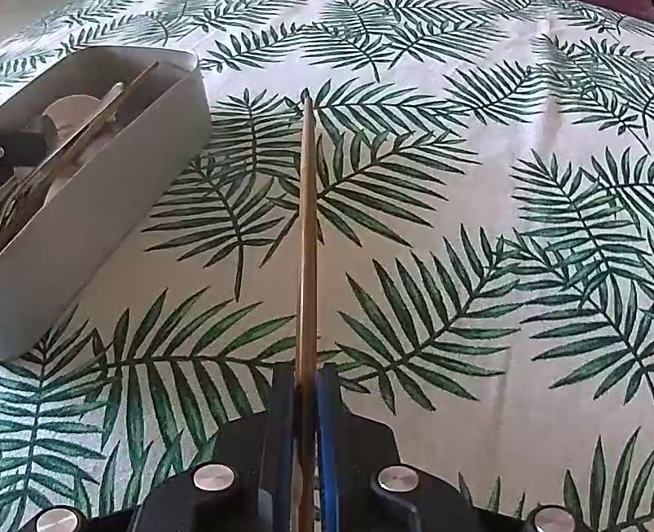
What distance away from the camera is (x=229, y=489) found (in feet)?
0.246

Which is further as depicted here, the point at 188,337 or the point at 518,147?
the point at 518,147

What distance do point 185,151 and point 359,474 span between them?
24.4 cm

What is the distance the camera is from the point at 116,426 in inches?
7.31

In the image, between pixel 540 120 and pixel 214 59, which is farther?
pixel 214 59

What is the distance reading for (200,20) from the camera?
451 mm

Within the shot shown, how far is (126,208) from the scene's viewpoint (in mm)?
248

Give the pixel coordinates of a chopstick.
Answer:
[305,228]

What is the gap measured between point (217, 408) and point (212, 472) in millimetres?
118

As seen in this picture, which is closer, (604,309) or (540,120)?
(604,309)

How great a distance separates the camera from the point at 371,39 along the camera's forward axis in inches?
15.77

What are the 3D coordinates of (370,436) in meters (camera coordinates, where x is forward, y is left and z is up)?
(0.094, -0.009, -0.033)

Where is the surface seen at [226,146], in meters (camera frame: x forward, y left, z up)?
(0.304, 0.063, 0.075)

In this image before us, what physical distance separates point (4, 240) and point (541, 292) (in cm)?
29.0

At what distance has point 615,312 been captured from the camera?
0.213 metres

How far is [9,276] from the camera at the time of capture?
18.2 cm

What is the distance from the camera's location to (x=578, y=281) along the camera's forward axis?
0.226 metres
